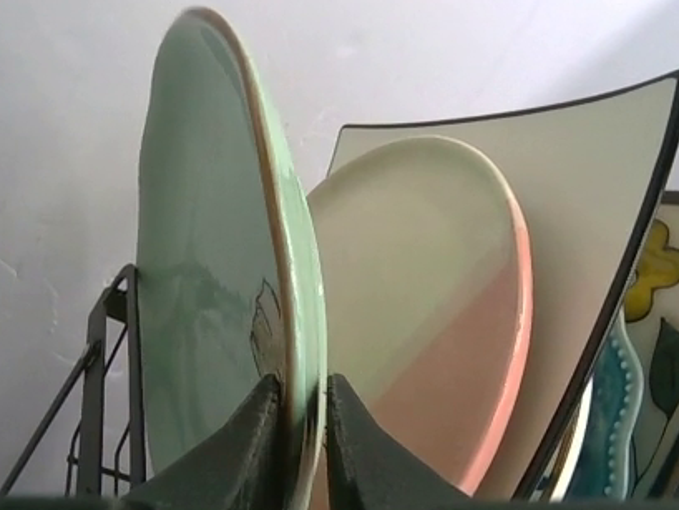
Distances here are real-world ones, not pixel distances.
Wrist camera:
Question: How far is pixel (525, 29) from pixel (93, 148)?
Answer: 0.326 m

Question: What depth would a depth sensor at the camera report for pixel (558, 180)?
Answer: 0.237 m

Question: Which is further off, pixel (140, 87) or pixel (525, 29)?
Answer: pixel (525, 29)

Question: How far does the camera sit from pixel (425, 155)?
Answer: 0.277 m

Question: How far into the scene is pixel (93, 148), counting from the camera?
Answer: 0.360 m

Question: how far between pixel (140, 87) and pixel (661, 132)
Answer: 0.261 m

